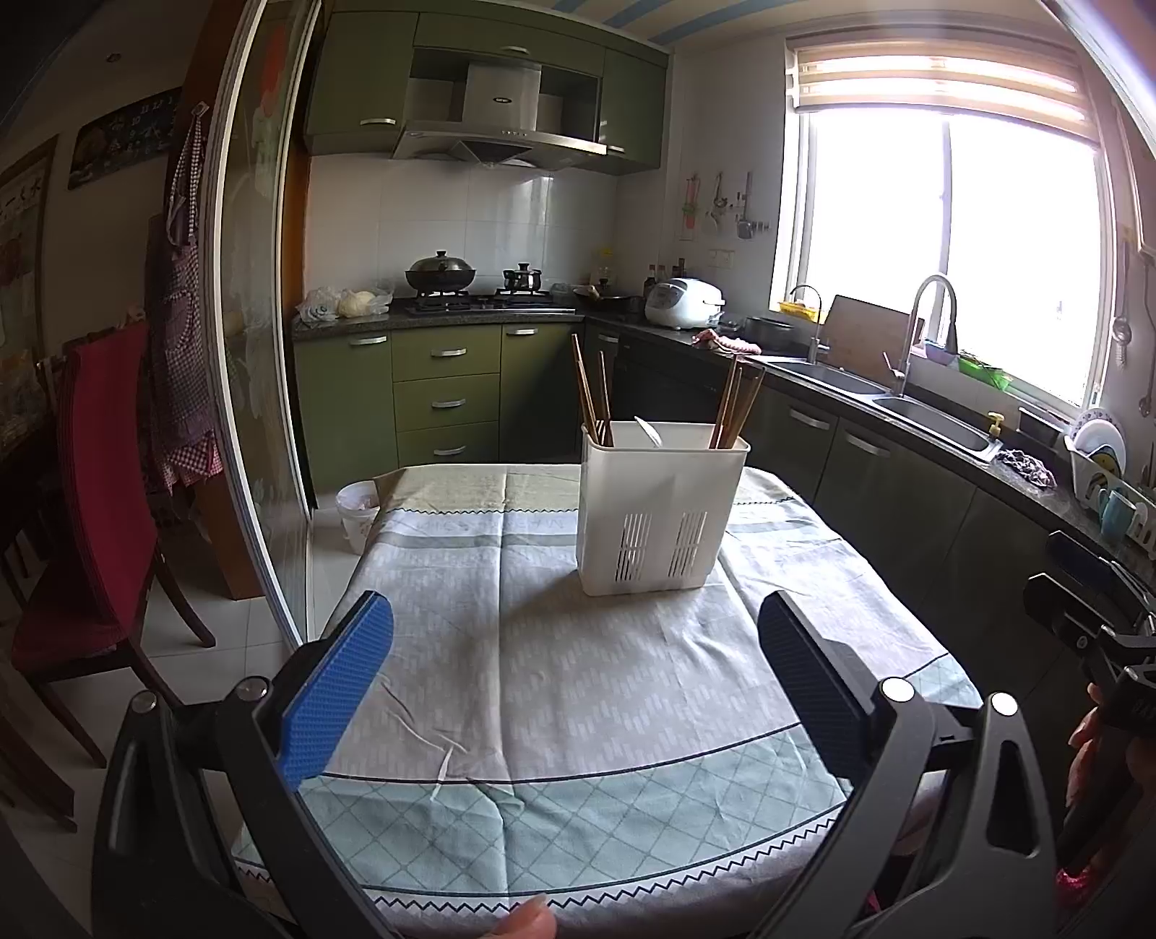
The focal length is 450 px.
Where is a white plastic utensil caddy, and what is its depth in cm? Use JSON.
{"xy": [652, 506], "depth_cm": 37.9}
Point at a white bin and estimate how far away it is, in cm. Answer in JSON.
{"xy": [359, 497], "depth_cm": 157.9}
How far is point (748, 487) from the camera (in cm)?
65.9
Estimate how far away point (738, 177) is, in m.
1.621
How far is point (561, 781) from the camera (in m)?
0.246
